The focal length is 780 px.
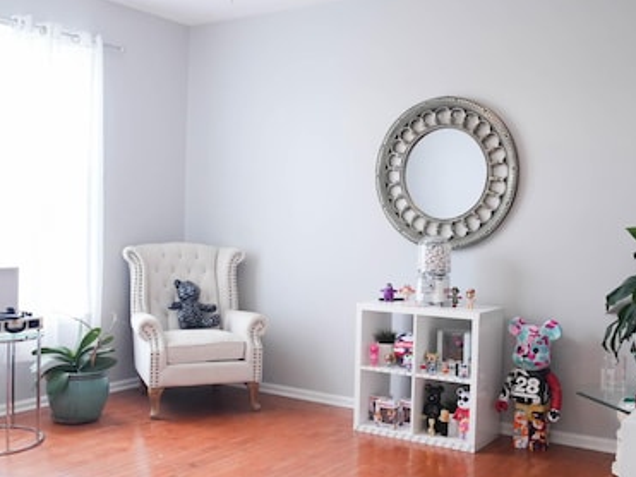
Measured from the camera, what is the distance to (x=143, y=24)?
5.38 m

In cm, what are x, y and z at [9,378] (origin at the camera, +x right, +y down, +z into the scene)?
(-163, 74, 413)

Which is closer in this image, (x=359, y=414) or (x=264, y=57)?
(x=359, y=414)

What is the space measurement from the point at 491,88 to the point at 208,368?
7.58 feet

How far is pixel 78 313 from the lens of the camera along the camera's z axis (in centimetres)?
485

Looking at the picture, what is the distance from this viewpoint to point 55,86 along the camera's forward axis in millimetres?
4709

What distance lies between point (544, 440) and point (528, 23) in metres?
2.27

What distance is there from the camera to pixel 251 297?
5.48 meters

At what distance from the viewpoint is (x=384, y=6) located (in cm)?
486

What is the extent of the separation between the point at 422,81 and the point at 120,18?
6.80 feet

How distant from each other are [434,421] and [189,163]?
2666 millimetres

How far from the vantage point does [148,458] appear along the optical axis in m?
3.81

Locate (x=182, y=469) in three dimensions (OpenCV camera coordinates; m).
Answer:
(-0.63, 1.08, 3.65)

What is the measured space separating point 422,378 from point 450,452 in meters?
0.43

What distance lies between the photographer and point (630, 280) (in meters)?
3.39

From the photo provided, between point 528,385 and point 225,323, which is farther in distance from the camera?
point 225,323

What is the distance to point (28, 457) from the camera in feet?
12.4

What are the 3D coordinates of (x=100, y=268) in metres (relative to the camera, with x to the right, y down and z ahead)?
(-1.38, 0.19, 4.98)

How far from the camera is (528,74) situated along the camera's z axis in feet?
14.3

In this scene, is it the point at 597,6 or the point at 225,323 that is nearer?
the point at 597,6

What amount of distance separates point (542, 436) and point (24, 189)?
3.20 metres
